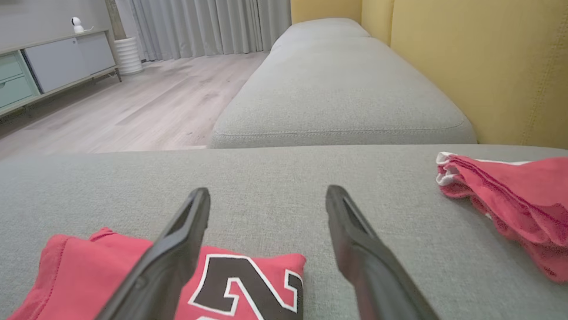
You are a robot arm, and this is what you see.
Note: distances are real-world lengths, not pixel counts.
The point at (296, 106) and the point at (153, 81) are 8 feet apart.
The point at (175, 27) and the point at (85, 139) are 9 feet apart.
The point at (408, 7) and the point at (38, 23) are 9 feet apart.
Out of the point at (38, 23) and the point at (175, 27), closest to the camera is the point at (38, 23).
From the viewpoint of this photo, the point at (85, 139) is 5 feet away.
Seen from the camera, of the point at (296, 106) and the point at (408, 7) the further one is the point at (408, 7).
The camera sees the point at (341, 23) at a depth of 7 feet.
